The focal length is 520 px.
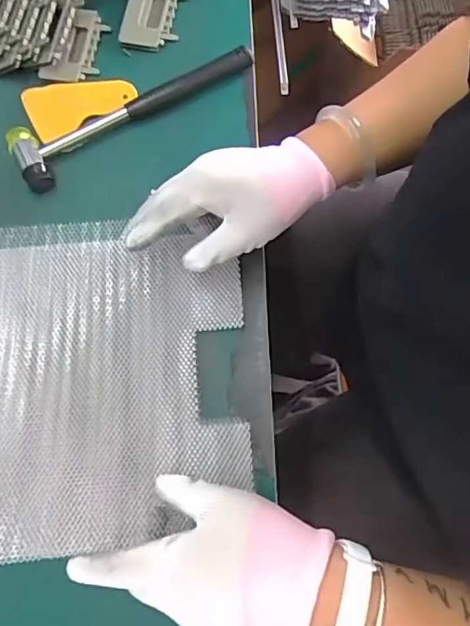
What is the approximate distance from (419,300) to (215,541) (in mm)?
198

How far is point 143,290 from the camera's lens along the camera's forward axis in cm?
43.2

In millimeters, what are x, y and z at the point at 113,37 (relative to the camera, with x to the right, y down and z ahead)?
(-123, -279, 504)

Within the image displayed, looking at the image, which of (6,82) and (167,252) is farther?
(6,82)

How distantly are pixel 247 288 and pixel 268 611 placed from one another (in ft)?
0.752

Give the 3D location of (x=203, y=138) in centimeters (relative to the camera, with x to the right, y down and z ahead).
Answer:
(-3.4, -18.6, 53.8)

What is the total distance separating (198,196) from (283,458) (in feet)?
1.227

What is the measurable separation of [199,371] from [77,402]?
98mm

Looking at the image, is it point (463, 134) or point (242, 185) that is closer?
point (463, 134)

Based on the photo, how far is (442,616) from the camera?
33.2 centimetres

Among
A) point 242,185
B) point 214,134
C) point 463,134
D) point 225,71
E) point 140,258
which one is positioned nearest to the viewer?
point 463,134

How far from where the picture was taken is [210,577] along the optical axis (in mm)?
336

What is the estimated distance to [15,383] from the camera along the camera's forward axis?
0.411 m

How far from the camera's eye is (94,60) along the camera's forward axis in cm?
49.9

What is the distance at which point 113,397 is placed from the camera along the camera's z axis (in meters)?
0.422

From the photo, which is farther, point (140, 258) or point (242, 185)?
point (140, 258)

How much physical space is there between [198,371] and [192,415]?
3.6 centimetres

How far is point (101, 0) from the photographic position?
0.502 meters

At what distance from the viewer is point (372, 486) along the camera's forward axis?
0.518 m

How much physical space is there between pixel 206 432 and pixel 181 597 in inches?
4.64

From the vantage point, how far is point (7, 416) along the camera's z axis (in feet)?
1.319

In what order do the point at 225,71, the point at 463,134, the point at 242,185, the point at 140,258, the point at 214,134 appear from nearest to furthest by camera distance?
the point at 463,134 → the point at 242,185 → the point at 140,258 → the point at 225,71 → the point at 214,134

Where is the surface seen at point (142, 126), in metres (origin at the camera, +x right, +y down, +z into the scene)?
(-0.089, -0.181, 0.489)
